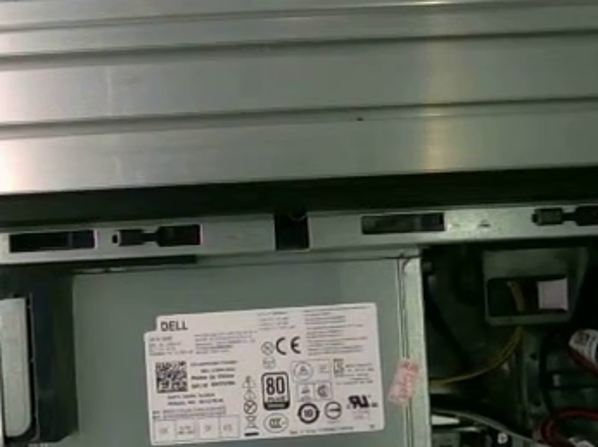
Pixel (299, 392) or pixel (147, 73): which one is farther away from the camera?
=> pixel (147, 73)
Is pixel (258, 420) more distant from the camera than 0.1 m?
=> yes
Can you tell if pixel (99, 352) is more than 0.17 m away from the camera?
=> yes
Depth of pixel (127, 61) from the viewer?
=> roughly 0.390 m
